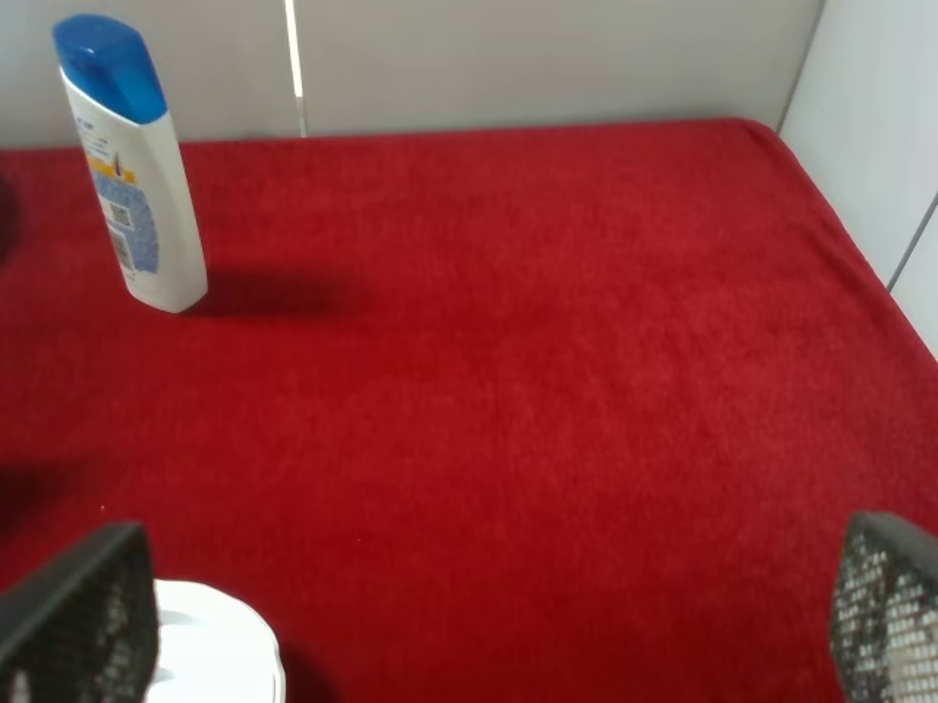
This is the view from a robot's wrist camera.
<question>I need to know whether the shampoo bottle @ x=109, y=76 is less than 20 cm from the hand's fingertips. Yes or no?</question>
<answer>No.</answer>
